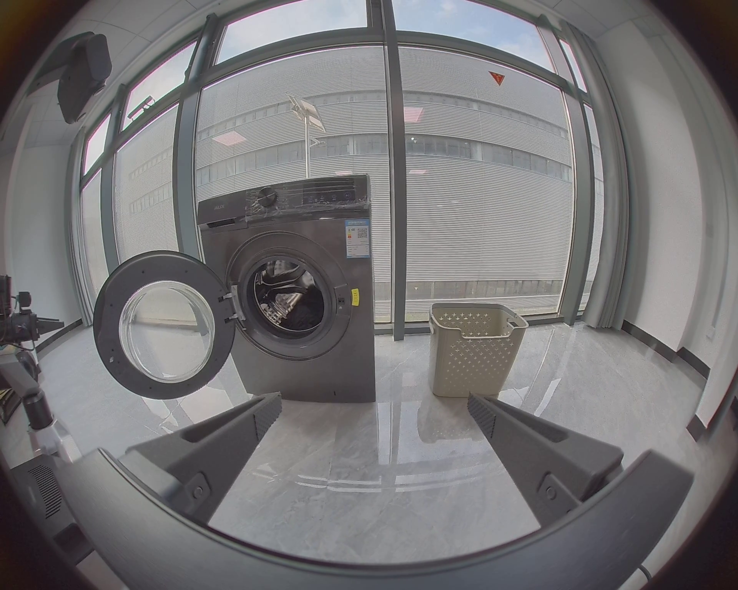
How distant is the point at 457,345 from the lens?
0.673 meters

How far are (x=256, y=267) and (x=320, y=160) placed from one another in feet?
2.733

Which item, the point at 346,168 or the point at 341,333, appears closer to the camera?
the point at 341,333

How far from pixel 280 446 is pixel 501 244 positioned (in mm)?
1556

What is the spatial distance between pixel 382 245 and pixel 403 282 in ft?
0.843

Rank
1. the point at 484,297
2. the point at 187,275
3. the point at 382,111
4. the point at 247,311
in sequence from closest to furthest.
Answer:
1. the point at 187,275
2. the point at 247,311
3. the point at 382,111
4. the point at 484,297

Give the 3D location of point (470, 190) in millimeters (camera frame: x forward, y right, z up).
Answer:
(1030, 599, 615)

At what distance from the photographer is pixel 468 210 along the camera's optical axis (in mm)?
1071

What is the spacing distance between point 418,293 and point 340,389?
2.515ft

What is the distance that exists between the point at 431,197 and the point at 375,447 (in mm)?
1217

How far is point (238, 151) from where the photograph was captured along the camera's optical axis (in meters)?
0.985

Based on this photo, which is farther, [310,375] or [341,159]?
[341,159]

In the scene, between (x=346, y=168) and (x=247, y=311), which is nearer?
(x=247, y=311)

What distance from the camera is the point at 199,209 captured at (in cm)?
51.3

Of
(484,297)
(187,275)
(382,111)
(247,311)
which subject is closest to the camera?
(187,275)

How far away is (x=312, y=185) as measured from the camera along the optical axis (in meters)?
0.503

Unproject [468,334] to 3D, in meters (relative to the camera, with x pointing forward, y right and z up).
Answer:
(0.894, 0.474, -0.194)

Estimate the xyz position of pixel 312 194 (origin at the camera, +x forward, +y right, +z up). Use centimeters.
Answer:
(50.6, -15.6, 27.4)

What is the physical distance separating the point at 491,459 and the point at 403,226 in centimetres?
107.9

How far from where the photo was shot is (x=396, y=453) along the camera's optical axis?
21.62 inches

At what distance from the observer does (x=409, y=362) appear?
1019mm

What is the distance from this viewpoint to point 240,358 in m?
0.696

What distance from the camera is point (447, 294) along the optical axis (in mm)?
1249
